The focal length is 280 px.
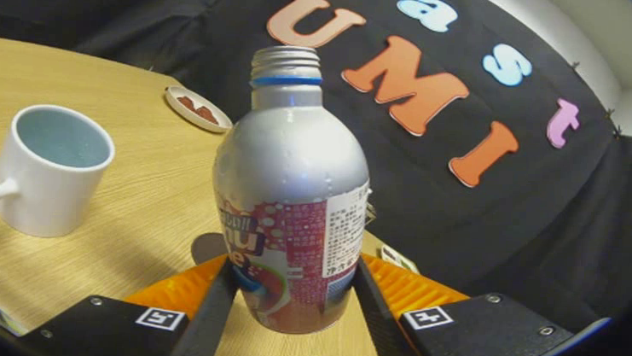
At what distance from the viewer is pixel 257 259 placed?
4.31 inches

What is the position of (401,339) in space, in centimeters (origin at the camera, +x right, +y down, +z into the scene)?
(3.0, 6.1, 7.2)

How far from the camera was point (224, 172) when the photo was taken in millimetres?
102

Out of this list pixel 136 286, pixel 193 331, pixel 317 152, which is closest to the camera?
pixel 193 331

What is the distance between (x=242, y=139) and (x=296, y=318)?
0.106 meters

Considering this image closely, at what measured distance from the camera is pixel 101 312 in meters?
0.059

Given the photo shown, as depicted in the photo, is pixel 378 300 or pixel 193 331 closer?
pixel 193 331

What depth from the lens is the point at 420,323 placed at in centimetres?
7.4

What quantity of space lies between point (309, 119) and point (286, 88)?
17mm

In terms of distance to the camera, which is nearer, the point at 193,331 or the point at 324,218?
the point at 193,331

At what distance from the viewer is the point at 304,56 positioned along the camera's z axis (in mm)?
101

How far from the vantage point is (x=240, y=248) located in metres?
0.111

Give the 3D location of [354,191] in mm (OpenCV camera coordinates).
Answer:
(15, 6, 108)

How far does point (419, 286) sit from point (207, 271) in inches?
4.03

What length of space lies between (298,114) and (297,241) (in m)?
0.056

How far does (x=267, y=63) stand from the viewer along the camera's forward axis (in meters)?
0.099

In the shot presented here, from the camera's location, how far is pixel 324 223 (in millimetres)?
103

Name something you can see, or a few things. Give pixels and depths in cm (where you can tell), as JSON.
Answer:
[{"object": "small round white coaster", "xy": [198, 109]}, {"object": "white cup", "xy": [52, 171]}, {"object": "silver bottle", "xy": [291, 183], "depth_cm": 9.5}, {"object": "black cloth wall", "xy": [502, 243]}]
